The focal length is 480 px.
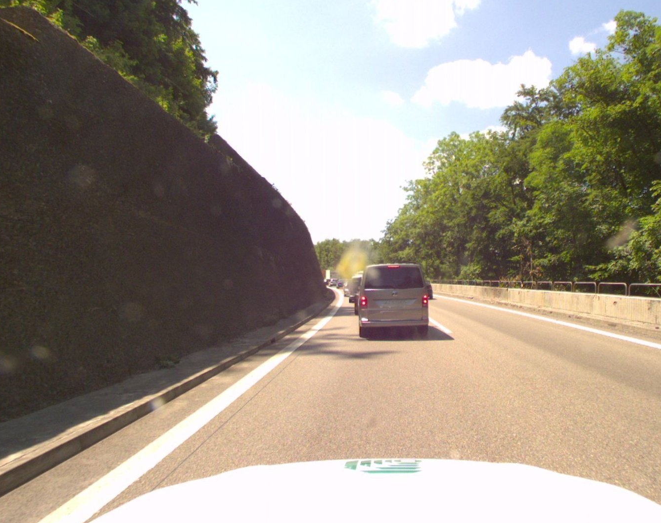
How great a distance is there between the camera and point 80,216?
739 cm

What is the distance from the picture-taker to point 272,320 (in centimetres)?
1561

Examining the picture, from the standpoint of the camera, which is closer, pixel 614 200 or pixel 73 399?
pixel 73 399

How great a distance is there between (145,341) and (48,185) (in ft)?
8.76

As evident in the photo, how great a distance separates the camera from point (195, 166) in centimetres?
1354

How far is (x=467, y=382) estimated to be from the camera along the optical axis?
6762 mm

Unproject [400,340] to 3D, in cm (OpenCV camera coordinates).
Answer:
(175, 192, 1155)

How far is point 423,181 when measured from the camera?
2318 inches

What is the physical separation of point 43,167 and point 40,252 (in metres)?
1.32

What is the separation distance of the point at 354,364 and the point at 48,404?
4.60 meters

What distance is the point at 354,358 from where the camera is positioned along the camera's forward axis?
9.15 meters

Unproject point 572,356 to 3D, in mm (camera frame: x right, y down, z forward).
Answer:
(4634, 1792, 8672)

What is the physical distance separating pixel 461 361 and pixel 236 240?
8.78 m

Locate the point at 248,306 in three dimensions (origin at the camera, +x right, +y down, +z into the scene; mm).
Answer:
(-2308, 1284, 14125)

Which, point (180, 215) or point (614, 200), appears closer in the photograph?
point (180, 215)

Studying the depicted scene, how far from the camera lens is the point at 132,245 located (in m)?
8.62

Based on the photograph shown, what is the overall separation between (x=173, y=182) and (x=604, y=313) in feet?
45.1

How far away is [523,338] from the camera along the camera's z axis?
37.8ft

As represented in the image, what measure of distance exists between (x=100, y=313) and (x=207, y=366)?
5.92 feet

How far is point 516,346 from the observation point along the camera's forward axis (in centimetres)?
1024

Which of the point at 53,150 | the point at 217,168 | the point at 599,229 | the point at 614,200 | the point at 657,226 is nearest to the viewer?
the point at 53,150

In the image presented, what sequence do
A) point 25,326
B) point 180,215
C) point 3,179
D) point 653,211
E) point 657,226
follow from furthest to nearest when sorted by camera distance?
point 653,211 → point 657,226 → point 180,215 → point 3,179 → point 25,326

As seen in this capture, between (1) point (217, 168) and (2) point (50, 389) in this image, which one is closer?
(2) point (50, 389)
